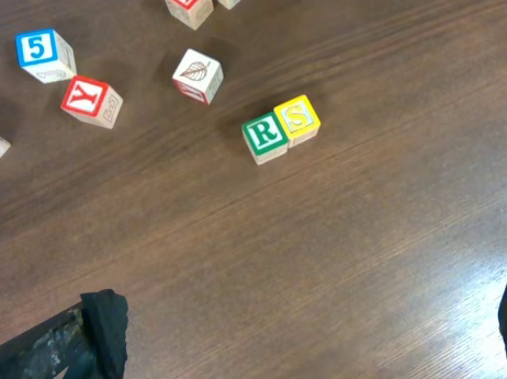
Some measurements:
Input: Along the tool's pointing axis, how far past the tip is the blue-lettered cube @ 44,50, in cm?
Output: 23.7 centimetres
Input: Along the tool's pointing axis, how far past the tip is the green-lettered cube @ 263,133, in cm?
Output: 21.1 centimetres
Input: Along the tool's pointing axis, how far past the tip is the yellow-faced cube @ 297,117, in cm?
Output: 22.1 centimetres
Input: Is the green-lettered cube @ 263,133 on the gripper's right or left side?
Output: left
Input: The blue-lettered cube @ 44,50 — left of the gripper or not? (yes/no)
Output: yes
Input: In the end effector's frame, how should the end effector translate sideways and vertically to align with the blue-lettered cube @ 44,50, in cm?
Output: 21.2 centimetres to the left, 4.2 centimetres up
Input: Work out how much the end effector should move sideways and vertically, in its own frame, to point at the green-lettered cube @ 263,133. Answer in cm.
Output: 3.1 centimetres to the left, 2.1 centimetres down
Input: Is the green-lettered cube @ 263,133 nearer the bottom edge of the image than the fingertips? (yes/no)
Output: no
